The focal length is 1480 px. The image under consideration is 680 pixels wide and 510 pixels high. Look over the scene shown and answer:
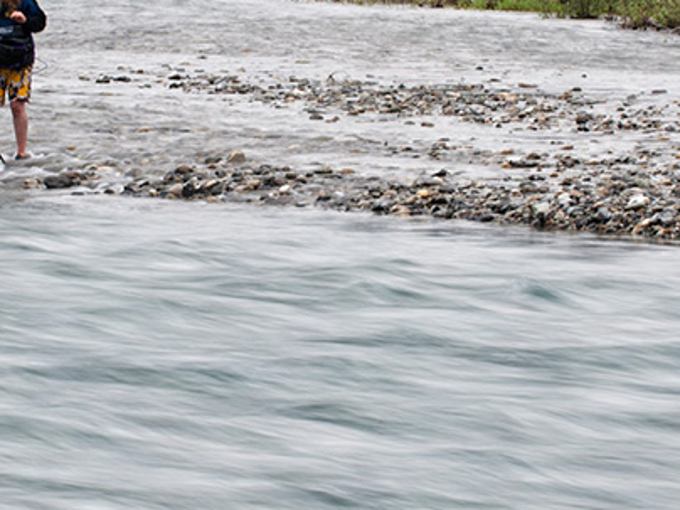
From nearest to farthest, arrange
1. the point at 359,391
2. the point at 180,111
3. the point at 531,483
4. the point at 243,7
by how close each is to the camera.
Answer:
1. the point at 531,483
2. the point at 359,391
3. the point at 180,111
4. the point at 243,7

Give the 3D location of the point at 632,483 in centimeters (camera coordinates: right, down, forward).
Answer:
(134, 105, 698)

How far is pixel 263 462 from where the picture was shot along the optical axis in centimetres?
715

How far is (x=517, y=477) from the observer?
7.02m

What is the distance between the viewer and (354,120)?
55.7 ft

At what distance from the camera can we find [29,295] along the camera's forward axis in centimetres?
1006

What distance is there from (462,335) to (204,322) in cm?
167

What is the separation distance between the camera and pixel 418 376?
8.54 meters

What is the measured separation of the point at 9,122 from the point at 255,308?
770 centimetres

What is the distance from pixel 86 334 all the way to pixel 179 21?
23.3 metres

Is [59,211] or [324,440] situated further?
[59,211]

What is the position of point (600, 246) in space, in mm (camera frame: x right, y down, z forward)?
(1966, -70, 11327)

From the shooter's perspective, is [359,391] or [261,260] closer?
[359,391]

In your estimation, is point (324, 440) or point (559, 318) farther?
point (559, 318)

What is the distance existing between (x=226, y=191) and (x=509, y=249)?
301 cm

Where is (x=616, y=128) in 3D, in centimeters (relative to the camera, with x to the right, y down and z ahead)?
(297, -136, 1598)

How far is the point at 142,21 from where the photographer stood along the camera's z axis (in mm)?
31995

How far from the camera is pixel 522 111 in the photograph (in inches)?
684

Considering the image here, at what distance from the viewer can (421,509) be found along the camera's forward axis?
21.3 feet

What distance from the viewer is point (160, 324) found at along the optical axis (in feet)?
31.4

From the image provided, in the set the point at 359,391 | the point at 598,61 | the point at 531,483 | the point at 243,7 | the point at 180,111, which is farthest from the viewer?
the point at 243,7

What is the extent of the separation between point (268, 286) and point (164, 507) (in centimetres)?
398

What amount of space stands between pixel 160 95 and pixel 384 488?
12.9m
